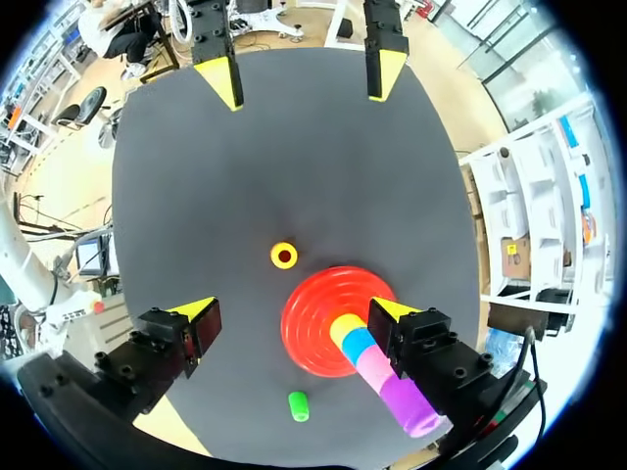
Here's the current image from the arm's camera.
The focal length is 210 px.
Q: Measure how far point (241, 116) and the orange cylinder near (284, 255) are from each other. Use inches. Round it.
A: 9 inches
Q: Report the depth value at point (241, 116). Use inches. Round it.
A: 11 inches
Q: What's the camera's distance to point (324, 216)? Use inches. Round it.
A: 11 inches
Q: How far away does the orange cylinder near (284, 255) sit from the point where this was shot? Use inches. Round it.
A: 9 inches
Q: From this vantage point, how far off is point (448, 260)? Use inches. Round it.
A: 12 inches
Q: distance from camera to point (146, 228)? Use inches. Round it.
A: 10 inches
